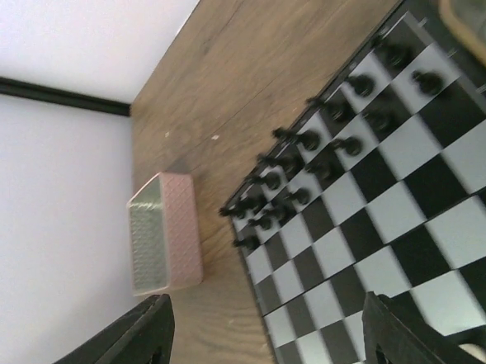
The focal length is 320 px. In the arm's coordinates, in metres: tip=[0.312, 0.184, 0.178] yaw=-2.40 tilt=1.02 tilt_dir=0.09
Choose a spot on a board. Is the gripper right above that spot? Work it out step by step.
Board: at (388, 206)
Going straight down, the gripper lands at: (470, 275)
Offset right in the picture: about -0.049 m
Offset up in the picture: about 0.042 m
Picture right, in the arm's axes = (cos(yaw), sin(yaw)) = (cos(-2.40), sin(-2.40)) = (-0.737, -0.675)
Picture up, in the arm's axes = (-sin(yaw), cos(yaw)) = (0.675, -0.737)
Move = offset right * picture right + offset up * picture up = -0.049 * (-0.737, -0.675) + 0.042 * (0.675, -0.737) = (0.064, 0.002) m
Target = tip + move = (0.312, 0.184) + (0.064, 0.002) = (0.376, 0.186) m
Distance to move = sqrt(0.064^2 + 0.002^2) = 0.064 m
Lined up (within 0.02 m)? 0.064 >= 0.02, so no
